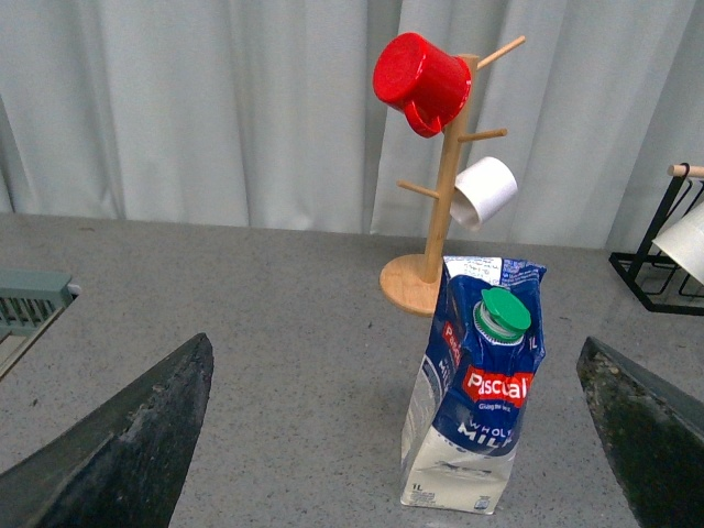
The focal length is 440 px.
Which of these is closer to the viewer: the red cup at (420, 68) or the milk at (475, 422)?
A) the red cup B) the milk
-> B
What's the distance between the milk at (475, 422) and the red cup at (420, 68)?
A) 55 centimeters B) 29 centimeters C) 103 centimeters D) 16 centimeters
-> B
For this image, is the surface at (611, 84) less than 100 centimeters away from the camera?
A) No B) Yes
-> B
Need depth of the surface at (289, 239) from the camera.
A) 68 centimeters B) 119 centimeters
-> A
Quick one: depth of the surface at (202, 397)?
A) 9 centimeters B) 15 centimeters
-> A
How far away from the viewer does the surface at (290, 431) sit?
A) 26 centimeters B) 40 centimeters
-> B
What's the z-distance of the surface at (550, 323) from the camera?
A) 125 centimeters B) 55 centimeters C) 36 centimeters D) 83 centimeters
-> B
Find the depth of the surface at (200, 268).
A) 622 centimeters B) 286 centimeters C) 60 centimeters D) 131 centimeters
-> C
